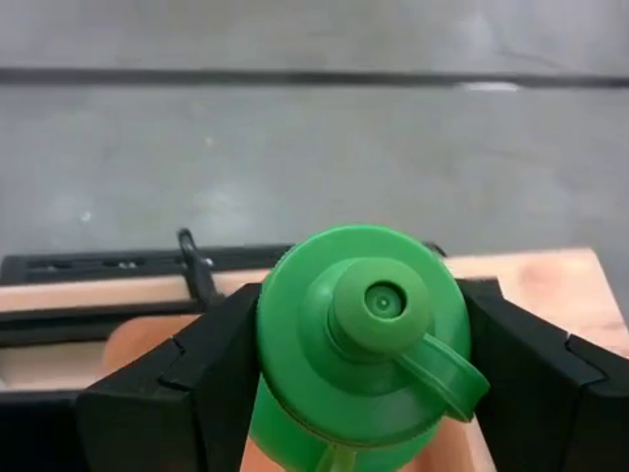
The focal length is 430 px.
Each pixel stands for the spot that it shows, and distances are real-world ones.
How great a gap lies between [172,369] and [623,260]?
5.466ft

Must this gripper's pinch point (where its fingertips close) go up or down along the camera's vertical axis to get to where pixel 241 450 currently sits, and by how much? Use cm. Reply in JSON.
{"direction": "down", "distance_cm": 2.4}

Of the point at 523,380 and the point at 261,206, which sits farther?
the point at 261,206

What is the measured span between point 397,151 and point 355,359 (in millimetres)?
1457

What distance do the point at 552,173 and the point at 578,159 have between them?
0.488ft

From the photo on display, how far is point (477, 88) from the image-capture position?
1661 mm

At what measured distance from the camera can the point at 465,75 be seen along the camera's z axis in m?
1.690

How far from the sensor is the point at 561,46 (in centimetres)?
183.7

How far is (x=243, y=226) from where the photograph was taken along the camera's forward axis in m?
1.286

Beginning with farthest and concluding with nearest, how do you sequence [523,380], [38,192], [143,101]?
[143,101], [38,192], [523,380]

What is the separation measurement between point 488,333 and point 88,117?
1.603 metres

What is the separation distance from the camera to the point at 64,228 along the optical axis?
123.5cm

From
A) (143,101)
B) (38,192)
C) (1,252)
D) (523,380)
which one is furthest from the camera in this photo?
(143,101)

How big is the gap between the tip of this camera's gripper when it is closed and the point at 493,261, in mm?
269

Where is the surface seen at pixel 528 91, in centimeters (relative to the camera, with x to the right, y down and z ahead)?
(86.5, -58.5, 168.9)

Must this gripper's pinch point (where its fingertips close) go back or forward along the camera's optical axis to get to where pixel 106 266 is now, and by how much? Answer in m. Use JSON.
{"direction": "forward", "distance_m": 0.590}

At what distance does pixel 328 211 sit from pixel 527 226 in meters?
0.664

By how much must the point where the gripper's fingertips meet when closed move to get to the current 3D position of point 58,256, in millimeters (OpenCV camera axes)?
(-435, 15, 602)

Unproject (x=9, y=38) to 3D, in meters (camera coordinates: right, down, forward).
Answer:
(-1.102, -0.714, 1.555)

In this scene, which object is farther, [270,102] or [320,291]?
[270,102]

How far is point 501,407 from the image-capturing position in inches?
3.13

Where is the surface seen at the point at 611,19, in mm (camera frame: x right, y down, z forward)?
(1415, -1034, 1970)

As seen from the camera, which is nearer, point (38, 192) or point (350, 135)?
point (38, 192)

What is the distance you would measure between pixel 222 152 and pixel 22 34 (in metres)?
0.908

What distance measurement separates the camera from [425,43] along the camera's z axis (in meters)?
1.754

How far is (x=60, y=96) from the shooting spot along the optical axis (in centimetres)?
145.3

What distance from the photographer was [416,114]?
1.565 m
